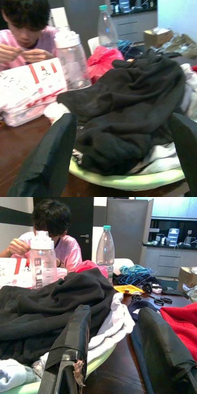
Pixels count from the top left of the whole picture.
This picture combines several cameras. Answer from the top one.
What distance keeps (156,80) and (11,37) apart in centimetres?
84.0

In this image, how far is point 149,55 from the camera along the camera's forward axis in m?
0.339

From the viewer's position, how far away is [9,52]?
27.27 inches

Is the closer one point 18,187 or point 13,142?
point 18,187

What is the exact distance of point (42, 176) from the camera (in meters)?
0.063

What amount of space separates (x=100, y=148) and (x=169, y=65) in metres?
0.206

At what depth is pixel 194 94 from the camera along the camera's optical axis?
31.5 centimetres

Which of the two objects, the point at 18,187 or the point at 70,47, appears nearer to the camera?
the point at 18,187

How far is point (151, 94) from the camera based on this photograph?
0.958 feet

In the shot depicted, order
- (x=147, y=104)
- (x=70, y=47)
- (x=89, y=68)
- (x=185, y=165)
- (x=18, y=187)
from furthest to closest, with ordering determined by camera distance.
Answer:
(x=89, y=68)
(x=70, y=47)
(x=147, y=104)
(x=185, y=165)
(x=18, y=187)

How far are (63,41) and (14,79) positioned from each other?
0.209 meters

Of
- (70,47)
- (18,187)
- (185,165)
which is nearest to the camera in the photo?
(18,187)

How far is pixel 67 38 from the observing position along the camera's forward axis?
1.422 feet

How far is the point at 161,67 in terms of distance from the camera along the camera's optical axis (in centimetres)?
30.1

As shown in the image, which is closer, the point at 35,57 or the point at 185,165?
the point at 185,165

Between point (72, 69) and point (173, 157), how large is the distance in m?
0.350

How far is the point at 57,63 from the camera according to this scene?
57.2 cm

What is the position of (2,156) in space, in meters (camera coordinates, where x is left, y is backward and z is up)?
(0.228, -0.423, -0.138)

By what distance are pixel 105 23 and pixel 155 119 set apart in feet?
1.784

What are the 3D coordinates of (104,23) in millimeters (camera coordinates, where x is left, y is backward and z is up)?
(-22, -663, 295)

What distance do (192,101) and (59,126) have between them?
300 mm

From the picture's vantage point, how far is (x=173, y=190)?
0.866 ft

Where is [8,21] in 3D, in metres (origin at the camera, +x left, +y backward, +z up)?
(0.388, -0.765, 0.333)
